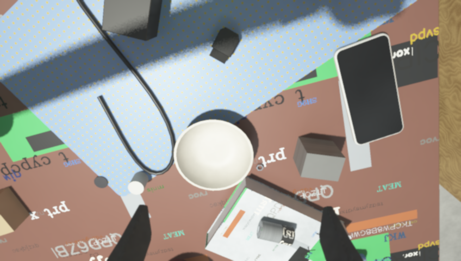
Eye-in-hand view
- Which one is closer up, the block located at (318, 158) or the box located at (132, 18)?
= box
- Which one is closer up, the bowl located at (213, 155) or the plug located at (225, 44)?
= plug
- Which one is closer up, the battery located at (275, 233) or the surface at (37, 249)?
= battery located at (275, 233)
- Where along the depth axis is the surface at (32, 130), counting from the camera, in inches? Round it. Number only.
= 17
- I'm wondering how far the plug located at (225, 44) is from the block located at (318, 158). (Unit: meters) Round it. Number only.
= 0.19
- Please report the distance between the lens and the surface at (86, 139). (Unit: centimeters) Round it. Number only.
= 42
